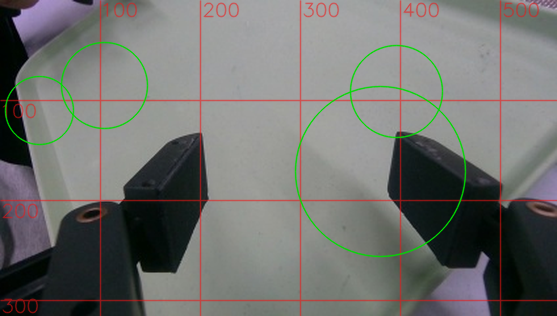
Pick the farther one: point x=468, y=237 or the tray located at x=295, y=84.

the tray located at x=295, y=84

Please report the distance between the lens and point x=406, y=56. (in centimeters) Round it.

16 cm

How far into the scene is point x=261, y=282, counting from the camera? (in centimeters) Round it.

13 cm

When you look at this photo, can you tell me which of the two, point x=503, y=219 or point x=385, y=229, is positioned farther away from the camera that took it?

point x=385, y=229

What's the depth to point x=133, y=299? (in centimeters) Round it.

5 cm

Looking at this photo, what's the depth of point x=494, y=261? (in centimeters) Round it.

7 cm

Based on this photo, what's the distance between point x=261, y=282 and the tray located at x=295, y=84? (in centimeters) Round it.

11 cm

